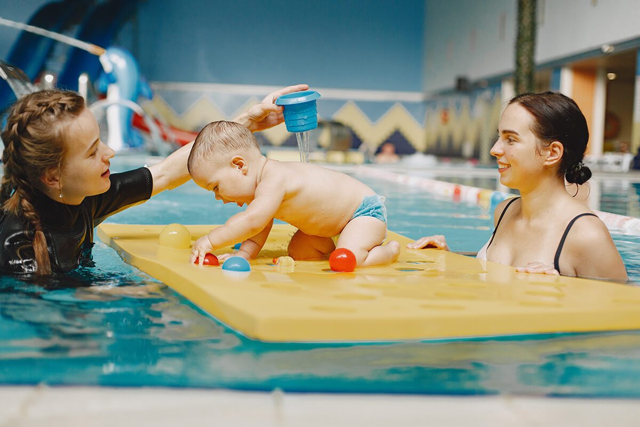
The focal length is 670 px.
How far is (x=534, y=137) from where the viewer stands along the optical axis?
8.11ft

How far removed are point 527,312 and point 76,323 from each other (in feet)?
3.88

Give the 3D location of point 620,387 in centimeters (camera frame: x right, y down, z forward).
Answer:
(64, 37, 142)

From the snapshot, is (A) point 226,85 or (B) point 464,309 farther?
(A) point 226,85

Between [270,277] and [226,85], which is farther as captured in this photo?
[226,85]

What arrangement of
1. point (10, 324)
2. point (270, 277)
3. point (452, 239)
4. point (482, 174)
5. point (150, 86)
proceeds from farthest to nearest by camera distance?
point (150, 86), point (482, 174), point (452, 239), point (270, 277), point (10, 324)

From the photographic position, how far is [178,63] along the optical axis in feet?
65.6

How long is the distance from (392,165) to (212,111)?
24.7 ft

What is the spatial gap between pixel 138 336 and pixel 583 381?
1.06 m

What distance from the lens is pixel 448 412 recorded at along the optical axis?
4.17 feet

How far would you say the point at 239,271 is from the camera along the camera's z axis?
7.31ft

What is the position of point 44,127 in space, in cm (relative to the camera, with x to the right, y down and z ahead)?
(-92, -29, 221)

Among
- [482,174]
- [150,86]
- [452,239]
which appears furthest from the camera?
[150,86]

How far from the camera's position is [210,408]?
1269 millimetres

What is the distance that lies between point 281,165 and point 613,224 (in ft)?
10.0

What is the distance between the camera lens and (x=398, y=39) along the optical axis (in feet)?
69.8

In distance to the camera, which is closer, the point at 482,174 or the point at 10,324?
the point at 10,324

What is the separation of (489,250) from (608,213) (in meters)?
2.69

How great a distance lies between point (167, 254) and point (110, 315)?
2.52 ft

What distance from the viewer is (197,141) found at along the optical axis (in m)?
2.57

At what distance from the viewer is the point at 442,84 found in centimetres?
1989

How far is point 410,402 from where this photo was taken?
4.33 ft

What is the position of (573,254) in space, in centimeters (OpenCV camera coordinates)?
(92, 15, 244)
